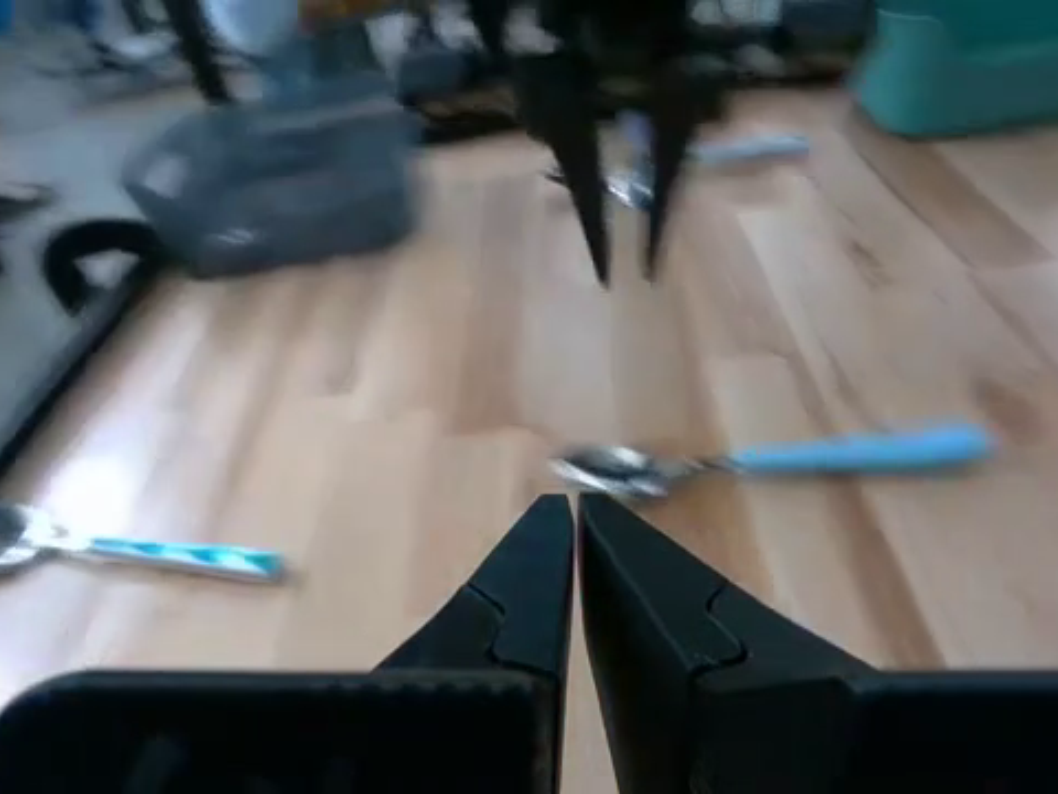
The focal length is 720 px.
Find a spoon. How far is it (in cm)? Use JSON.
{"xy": [609, 470], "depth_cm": 29.6}
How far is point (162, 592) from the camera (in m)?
0.297
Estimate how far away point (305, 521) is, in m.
0.312
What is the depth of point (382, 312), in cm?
43.6
